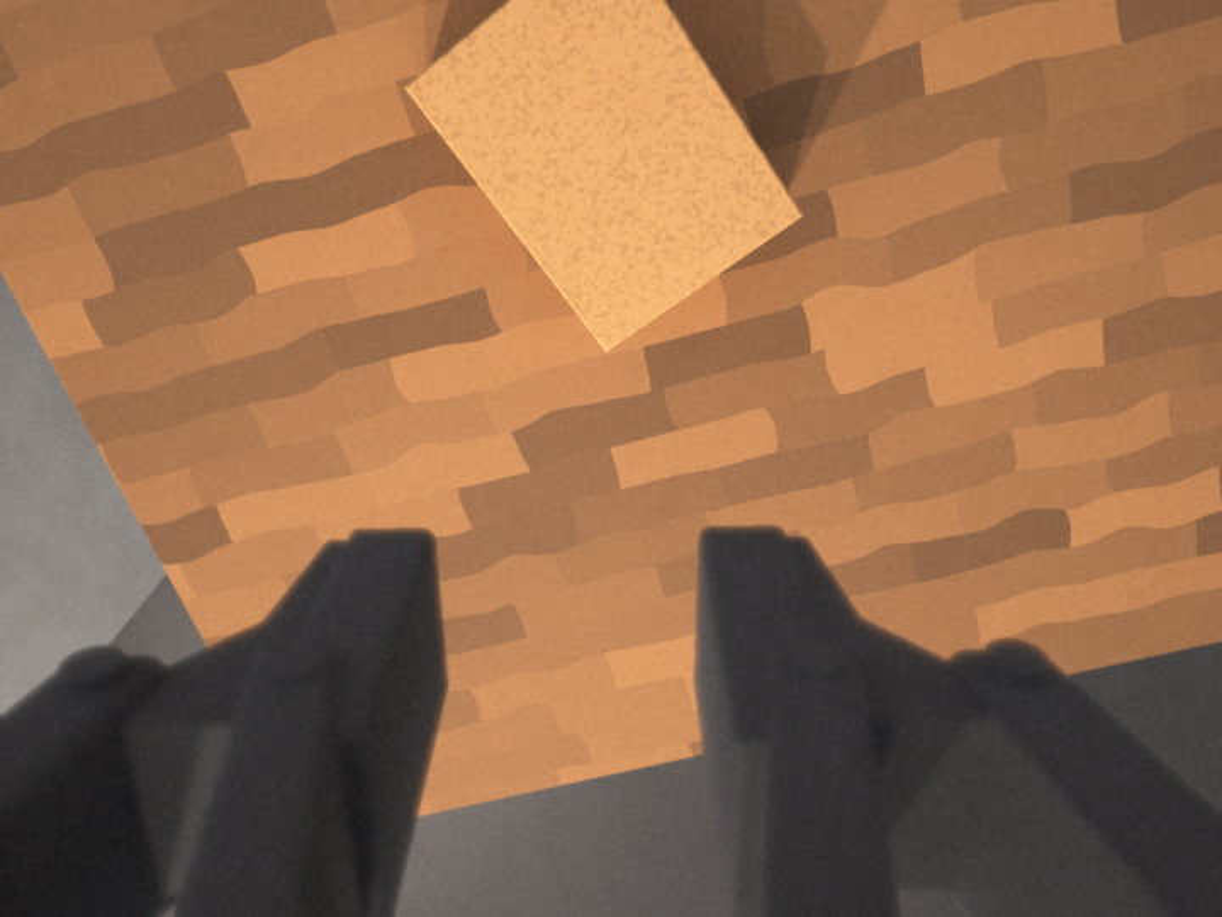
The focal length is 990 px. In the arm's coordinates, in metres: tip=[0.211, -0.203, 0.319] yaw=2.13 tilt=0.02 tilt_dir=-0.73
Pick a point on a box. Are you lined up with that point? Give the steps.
Box: at (606, 151)
Going straight down, the gripper lands at: (608, 198)
Gap right in the image ≈ 0.000 m
Gap up in the image ≈ 0.014 m
Image right, in the arm's axes = (cos(yaw), sin(yaw)) = (cos(2.13), sin(2.13)) = (-0.531, 0.848)
Image up, in the arm's axes = (-sin(yaw), cos(yaw)) = (-0.848, -0.531)
Move = gap right × image right + gap up × image up = 0.000 × (-0.531, 0.848) + 0.014 × (-0.848, -0.531) = (-0.012, -0.007) m
Goal = tip + move = (0.211, -0.203) + (-0.012, -0.007) = (0.199, -0.210) m
Distance to move = √((-0.012)² + (-0.007)²) = 0.014 m
Lined up (within 0.02 m)? 0.014 < 0.02, so yes
